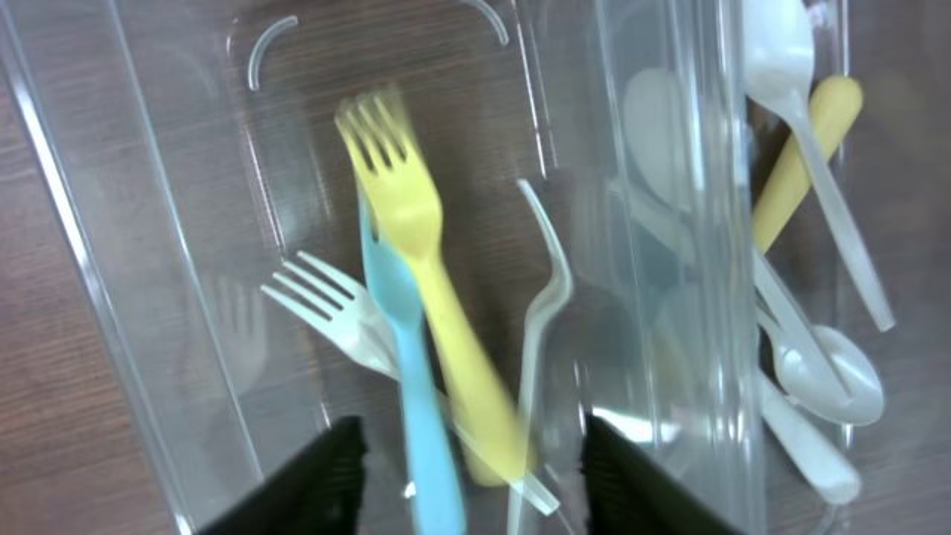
> Where does the yellow fork @ (391, 171) sit, left or right, with respect to the gripper?
left
> How much more forward travel do the fingers need to be level with the blue fork @ (424, 416)?
80mm
> From the tips of the fingers, how far is it to the container @ (196, 165)?
156mm
